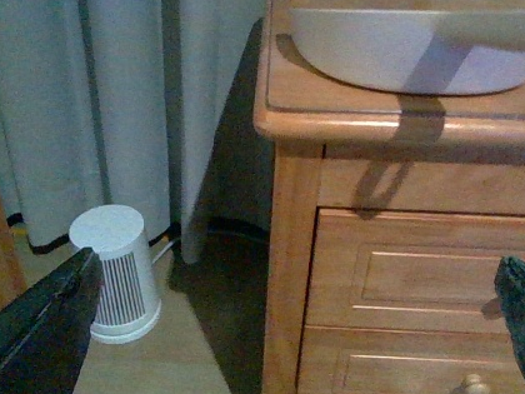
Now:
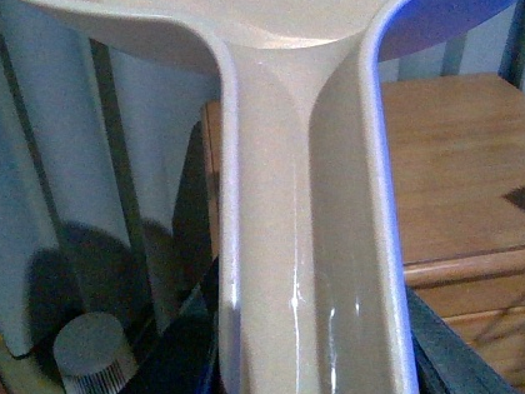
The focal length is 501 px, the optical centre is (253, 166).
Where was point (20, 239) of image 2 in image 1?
[58, 127]
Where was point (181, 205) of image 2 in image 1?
[224, 120]
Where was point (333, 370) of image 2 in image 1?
out of view
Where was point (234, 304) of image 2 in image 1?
moved
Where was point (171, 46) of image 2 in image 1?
moved
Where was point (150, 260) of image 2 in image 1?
[183, 170]
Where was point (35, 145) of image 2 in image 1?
[88, 29]
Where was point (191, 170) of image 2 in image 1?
[241, 84]
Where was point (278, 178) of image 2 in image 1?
moved
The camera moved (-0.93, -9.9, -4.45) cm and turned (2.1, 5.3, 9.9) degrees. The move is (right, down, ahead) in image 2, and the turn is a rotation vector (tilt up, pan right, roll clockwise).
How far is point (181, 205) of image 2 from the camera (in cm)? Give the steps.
In image 1: (224, 120)
Lens distortion: small
With the camera's turn undone = (224, 120) rotated by (-2.1, -5.3, -9.9) degrees = (171, 148)
Parallax in y = 148 − 205 = -57 px
Pixels from centre = 148 − 166 = -18 px
Depth = (focal length × move down − pixels from centre × move ahead) ÷ parallax = (501 × (-9.9) − (-18) × (-4.45)) ÷ (-57) = (-4959.9 − 80.1) ÷ (-57) = -5040 ÷ (-57) = 88.4 cm
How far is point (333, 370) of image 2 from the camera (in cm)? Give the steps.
In image 1: out of view, so can't triangulate
Depth by eye ≈ 8.6 cm
